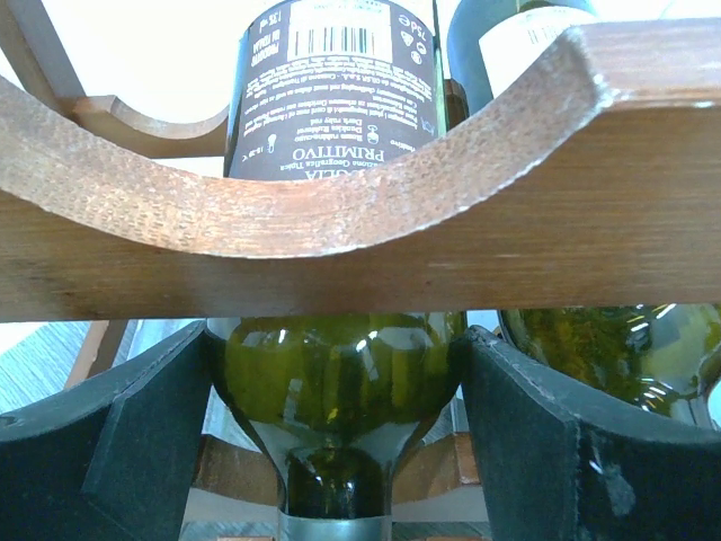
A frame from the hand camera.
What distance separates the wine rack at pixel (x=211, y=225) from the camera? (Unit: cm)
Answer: I'd say 6.6 centimetres.
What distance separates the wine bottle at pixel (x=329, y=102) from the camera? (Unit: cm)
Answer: I'd say 12.7 centimetres.
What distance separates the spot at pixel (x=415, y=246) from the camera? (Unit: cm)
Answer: I'd say 6.3 centimetres.
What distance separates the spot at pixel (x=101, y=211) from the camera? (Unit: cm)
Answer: I'd say 6.0 centimetres.
